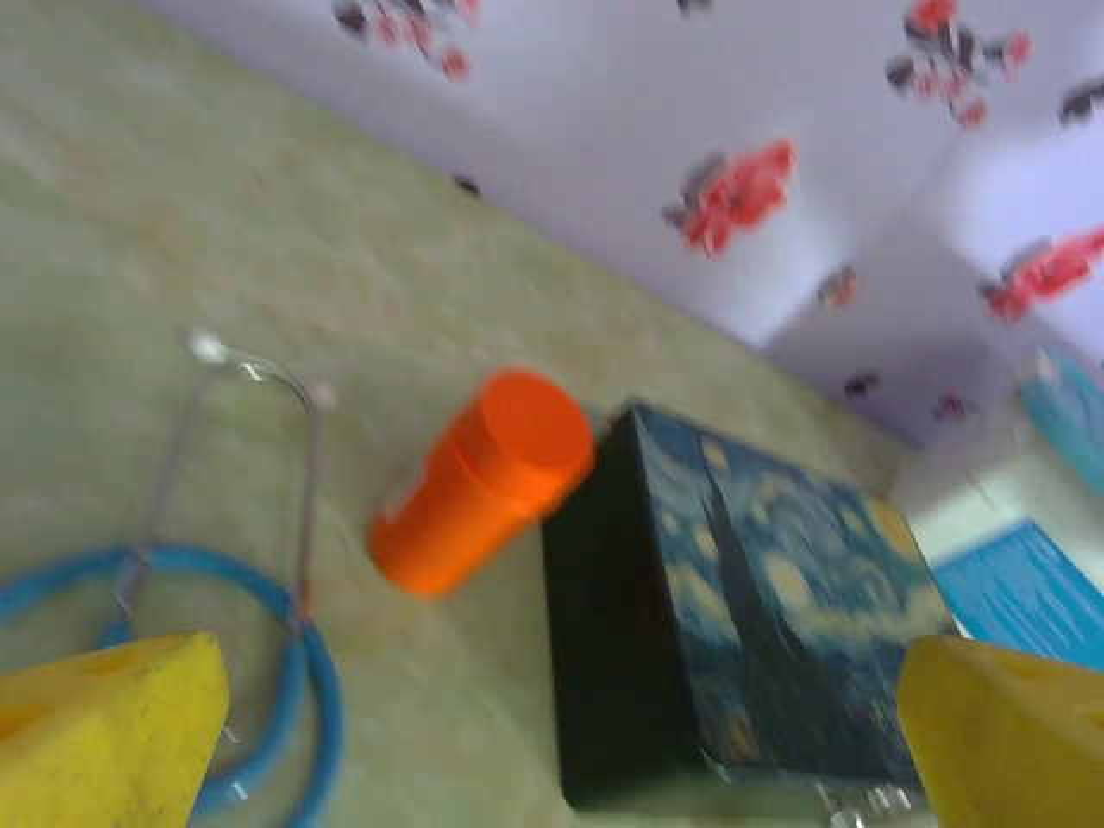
Prompt: width check, the orange cylinder @ column 514, row 452 vs 30 millimetres: is it wider
Yes or no?
Response: yes

Prompt: What's the camera depth reading for the orange cylinder @ column 514, row 452, in mm? No need to be exact.
Response: The orange cylinder @ column 514, row 452 sits about 242 millimetres away.

Prompt: I need to know which is nearer the camera, the painted box @ column 742, row 599 or the stethoscope @ column 147, row 556.
Response: It looks like the stethoscope is nearer.

